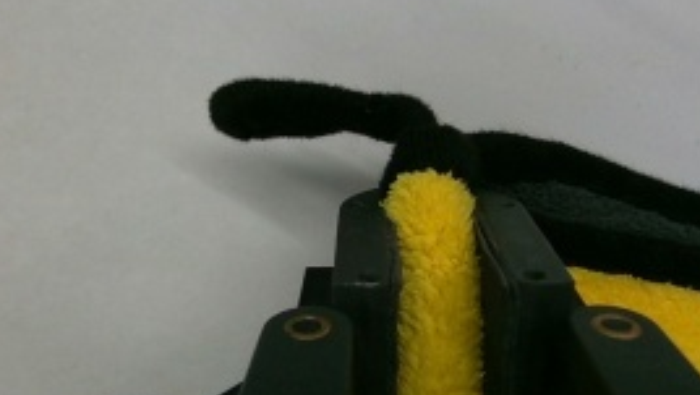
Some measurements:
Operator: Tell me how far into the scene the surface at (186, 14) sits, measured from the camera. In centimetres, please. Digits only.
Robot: 15.2
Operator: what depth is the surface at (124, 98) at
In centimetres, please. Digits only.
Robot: 14.2
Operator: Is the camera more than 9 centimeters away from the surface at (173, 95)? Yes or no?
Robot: yes
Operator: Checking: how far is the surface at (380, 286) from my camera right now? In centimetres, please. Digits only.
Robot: 7.3
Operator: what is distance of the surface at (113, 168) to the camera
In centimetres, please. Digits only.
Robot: 13.5
